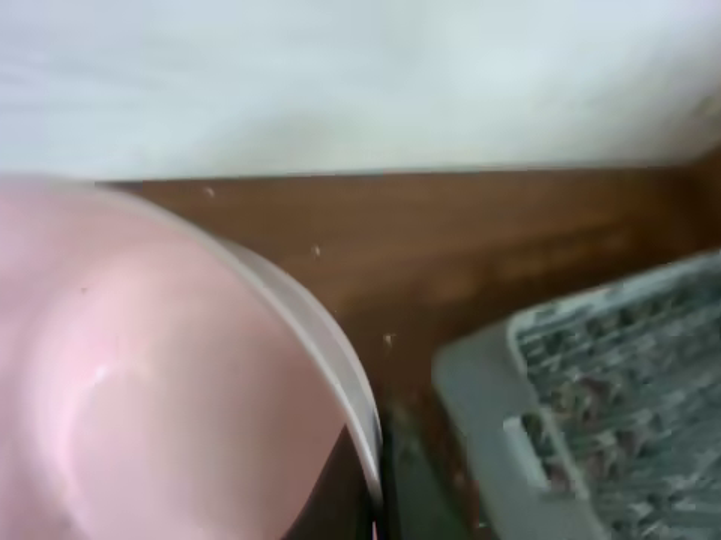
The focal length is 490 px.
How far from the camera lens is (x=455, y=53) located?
405 millimetres

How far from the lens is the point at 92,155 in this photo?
0.382 m

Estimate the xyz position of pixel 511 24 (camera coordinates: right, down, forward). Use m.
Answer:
(0.124, -0.202, 0.393)

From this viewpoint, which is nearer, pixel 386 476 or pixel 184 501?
pixel 386 476

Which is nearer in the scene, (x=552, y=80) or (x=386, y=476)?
(x=386, y=476)

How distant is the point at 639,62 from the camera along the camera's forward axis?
501 mm

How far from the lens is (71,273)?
0.121 m

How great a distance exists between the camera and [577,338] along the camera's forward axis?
1.751ft

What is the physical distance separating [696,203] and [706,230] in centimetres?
5.6

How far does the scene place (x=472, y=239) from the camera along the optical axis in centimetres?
55.5

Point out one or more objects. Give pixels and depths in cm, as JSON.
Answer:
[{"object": "pink bowl", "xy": [99, 392], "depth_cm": 12.9}]

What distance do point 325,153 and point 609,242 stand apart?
1.428 ft

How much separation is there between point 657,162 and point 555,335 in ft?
1.615

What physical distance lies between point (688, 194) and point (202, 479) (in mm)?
970

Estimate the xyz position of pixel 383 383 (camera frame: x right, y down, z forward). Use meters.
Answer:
(0.021, 0.099, 0.427)

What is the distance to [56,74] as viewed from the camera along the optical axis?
1.011 feet

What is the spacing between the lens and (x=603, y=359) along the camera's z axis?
536 mm

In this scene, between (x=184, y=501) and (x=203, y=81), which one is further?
(x=203, y=81)
